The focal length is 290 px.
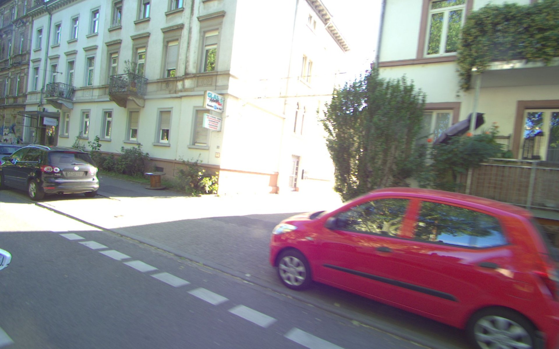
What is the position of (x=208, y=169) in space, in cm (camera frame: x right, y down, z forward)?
(-340, -57, 1348)

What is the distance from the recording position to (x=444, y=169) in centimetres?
718

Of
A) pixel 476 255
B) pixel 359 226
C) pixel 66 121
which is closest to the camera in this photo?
pixel 476 255

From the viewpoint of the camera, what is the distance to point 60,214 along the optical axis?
741 cm

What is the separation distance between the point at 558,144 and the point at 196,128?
44.2 ft

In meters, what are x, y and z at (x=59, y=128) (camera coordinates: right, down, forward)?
(-17.06, -4.03, 22.14)

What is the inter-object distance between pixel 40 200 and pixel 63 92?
1592 cm

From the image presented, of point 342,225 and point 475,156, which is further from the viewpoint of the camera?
point 475,156

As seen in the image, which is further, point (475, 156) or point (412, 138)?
point (412, 138)

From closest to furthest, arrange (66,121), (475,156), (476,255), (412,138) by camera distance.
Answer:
1. (476,255)
2. (475,156)
3. (412,138)
4. (66,121)

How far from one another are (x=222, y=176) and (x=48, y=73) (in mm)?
20881

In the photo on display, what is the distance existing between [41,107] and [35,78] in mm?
3173

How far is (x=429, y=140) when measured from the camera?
24.0ft

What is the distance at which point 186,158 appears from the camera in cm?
1434

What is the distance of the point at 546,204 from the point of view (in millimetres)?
6267

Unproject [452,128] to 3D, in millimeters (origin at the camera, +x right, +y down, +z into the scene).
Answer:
(4436, -1334, 7426)

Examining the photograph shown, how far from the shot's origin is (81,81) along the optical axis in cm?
2053

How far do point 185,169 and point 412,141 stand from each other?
10650mm

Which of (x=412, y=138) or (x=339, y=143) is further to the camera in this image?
(x=339, y=143)

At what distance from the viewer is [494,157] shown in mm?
6884

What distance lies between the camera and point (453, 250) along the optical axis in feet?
9.88

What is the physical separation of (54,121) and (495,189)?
90.2 ft

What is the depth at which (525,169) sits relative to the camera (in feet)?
21.3
